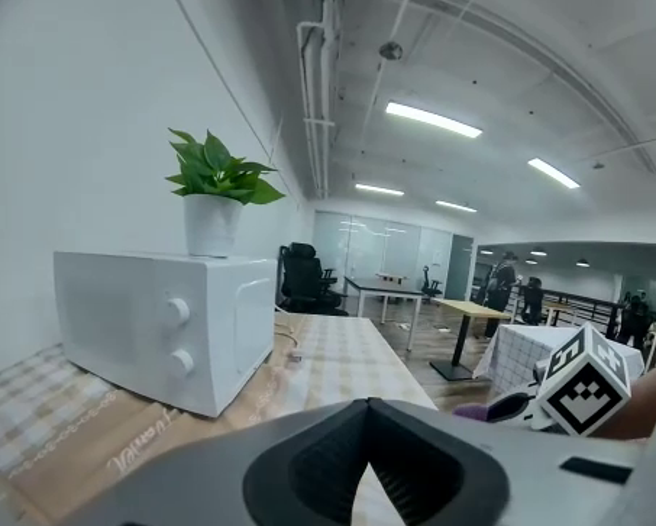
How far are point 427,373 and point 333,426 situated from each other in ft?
7.463

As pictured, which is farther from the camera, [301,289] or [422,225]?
[422,225]

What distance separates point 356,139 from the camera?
171.05 inches

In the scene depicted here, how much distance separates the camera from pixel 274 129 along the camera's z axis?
248.9 cm

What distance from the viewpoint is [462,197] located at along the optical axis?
5.125 m

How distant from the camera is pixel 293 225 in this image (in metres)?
4.515

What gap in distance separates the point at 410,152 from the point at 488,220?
2.869m

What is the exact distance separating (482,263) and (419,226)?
1939 millimetres

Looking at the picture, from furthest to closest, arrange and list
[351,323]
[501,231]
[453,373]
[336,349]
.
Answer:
[501,231], [453,373], [351,323], [336,349]

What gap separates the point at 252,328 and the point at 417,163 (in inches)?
208.71

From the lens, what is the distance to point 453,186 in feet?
16.725

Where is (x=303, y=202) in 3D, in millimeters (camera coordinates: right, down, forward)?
(-593, -1442, 5217)

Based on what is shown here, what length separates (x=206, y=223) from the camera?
1.145 ft

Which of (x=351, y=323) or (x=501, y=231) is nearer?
(x=351, y=323)

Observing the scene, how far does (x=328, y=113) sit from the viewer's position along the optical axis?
2.477 m

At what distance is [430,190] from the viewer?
529.6 centimetres

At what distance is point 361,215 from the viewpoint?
568.7cm

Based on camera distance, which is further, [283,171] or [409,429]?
[283,171]

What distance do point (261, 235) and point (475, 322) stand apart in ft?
12.673

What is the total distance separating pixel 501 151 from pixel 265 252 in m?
4.479

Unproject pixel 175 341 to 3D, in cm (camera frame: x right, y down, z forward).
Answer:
(-22.6, 10.6, 28.2)

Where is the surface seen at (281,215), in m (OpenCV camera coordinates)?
(-0.738, -0.762, 3.510)

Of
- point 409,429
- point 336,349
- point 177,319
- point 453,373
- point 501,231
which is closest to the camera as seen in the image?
point 409,429
